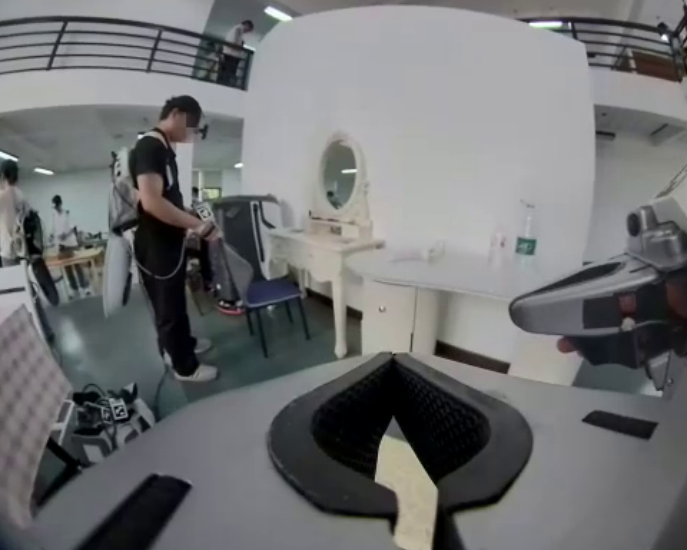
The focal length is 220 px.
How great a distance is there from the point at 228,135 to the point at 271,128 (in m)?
1.599

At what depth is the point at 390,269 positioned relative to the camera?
2.820ft

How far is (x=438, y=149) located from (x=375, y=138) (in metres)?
0.485

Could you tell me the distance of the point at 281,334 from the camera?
1.682 meters

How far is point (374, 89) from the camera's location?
1207 millimetres

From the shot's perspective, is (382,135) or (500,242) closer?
(500,242)

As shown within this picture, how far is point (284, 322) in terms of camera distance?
1.838 meters

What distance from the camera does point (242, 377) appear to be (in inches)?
49.00

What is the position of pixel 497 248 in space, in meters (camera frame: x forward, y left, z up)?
(0.778, -0.658, 0.102)

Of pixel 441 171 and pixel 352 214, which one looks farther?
pixel 352 214

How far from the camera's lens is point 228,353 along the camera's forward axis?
144.4 cm

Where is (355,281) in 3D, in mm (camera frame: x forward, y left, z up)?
(1780, -97, -54)

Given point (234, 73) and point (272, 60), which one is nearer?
point (272, 60)

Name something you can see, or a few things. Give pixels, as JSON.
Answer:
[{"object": "stool", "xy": [405, 497]}]

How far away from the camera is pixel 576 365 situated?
496mm

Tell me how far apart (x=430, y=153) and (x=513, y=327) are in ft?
3.771

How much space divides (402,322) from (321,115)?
180.1 cm

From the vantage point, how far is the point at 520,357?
700mm
